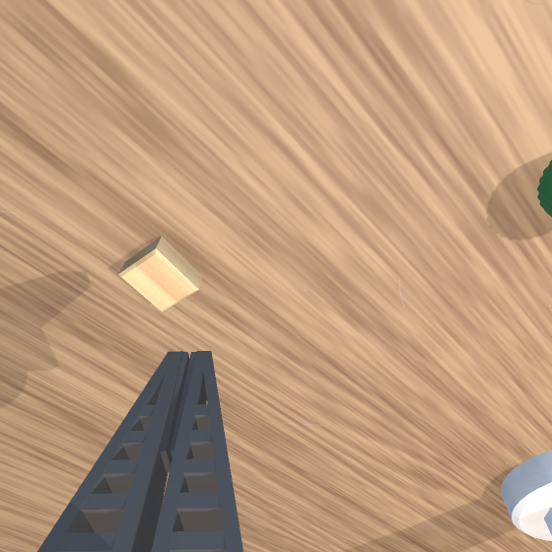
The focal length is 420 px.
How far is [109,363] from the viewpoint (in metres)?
0.22

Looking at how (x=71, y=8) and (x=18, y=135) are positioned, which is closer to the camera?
(x=71, y=8)

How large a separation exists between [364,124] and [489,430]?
198mm

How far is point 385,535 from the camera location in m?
0.33

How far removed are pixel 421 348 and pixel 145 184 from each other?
0.15 m

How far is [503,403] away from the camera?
23.0 cm

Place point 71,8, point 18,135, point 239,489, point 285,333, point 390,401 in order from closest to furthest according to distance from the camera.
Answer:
point 71,8, point 18,135, point 285,333, point 390,401, point 239,489

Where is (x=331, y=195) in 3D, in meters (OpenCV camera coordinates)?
(0.021, -0.030, 0.159)

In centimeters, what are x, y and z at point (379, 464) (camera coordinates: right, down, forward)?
(6.7, 12.1, 26.9)

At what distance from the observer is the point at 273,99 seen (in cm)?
13.9

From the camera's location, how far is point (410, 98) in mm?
138

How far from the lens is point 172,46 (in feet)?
0.43

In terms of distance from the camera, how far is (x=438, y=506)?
0.30 m

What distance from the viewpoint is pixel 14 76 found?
136 mm

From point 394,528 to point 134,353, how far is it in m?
0.25

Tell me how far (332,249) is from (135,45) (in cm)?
10.0

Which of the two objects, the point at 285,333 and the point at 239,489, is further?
the point at 239,489
